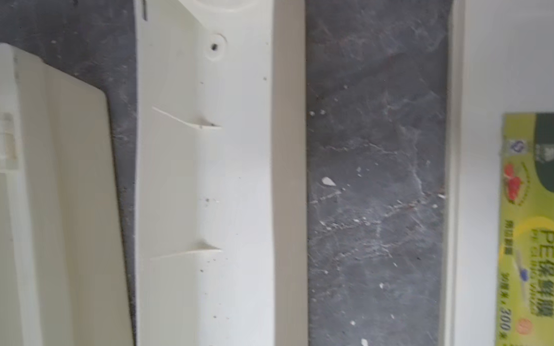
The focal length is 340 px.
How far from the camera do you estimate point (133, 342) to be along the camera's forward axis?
0.908 feet

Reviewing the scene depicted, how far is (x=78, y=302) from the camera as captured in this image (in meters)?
0.234

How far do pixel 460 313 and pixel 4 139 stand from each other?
27.1 cm

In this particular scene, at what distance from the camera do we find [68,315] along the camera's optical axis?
0.226 metres

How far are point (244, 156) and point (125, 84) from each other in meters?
0.121

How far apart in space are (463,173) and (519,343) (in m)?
0.089

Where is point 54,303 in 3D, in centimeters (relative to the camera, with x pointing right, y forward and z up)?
(-12.9, 22.0, -7.4)

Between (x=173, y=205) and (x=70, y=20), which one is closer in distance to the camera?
(x=173, y=205)

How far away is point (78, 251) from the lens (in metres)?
0.244

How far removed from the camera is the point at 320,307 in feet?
0.752

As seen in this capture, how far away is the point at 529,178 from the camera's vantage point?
0.539 ft

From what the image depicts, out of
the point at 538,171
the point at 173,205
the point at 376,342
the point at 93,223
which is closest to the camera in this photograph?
the point at 538,171

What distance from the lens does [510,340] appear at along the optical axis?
0.158 m

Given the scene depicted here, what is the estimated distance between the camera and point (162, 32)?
0.772ft

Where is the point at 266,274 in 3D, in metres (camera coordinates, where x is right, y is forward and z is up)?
(-0.007, 0.245, -0.069)

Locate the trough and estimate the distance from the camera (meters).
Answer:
(222,165), 0.268 meters

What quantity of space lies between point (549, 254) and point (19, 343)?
0.962 feet

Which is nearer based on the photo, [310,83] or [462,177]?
[462,177]
